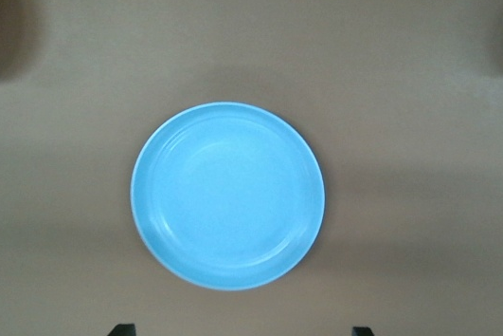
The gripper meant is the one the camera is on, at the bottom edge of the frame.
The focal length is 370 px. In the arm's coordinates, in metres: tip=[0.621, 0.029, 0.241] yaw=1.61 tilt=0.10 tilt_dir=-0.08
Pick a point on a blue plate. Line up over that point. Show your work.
Blue plate: at (227, 186)
Where the gripper would land: (261, 209)
Error right in the image ≈ -0.036 m
Error up in the image ≈ 0.025 m
Image right, in the arm's axes = (cos(yaw), sin(yaw)) = (cos(1.61), sin(1.61)) = (-0.039, 0.999)
Image up, in the arm's axes = (-sin(yaw), cos(yaw)) = (-0.999, -0.039)
Move = error right * image right + error up * image up = -0.036 * (-0.039, 0.999) + 0.025 * (-0.999, -0.039) = (-0.024, -0.037) m
New position = tip + move = (0.621, 0.029) + (-0.024, -0.037) = (0.597, -0.008) m
Length of the move = sqrt((-0.024)^2 + (-0.037)^2) = 0.044 m
Lined up to begin with (within 0.02 m)? 0.044 >= 0.02, so no
